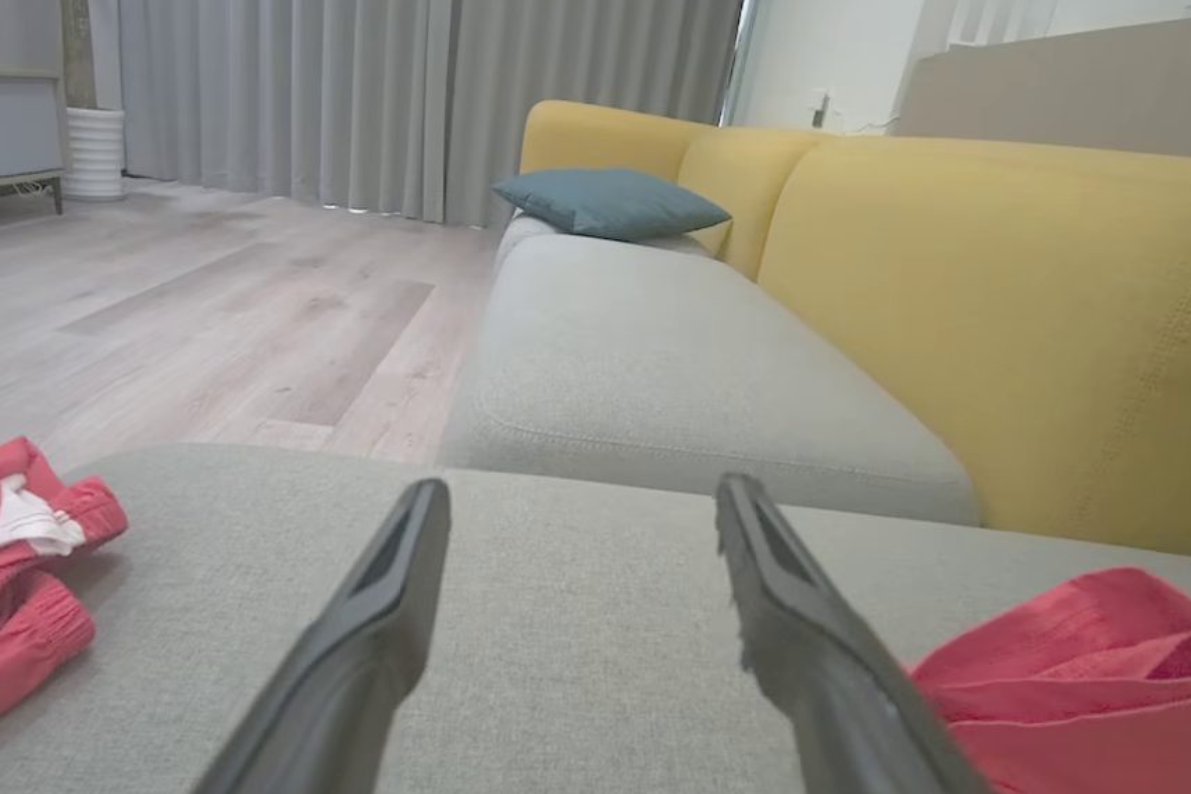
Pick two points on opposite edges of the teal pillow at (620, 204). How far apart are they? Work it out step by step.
True span ≈ 65.0 cm
Edge pixels: (494, 186), (729, 220)
Span in the image = √((729 − 494)² + (220 − 186)²) = 237 px
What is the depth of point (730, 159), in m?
1.979
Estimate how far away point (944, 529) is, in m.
0.497
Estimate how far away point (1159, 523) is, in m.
0.634
